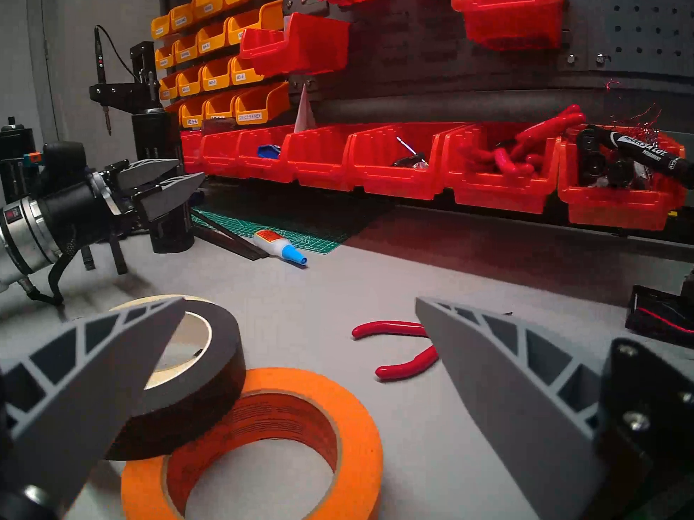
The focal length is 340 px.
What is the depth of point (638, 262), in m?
0.34
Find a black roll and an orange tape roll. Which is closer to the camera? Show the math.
Black roll: pixel (182, 407), depth ≈ 14.2 cm
Orange tape roll: pixel (286, 402), depth ≈ 17.8 cm
Depths: 14.2 < 17.8
Closer to the camera: black roll
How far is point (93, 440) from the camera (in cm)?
6.5
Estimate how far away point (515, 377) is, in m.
0.06
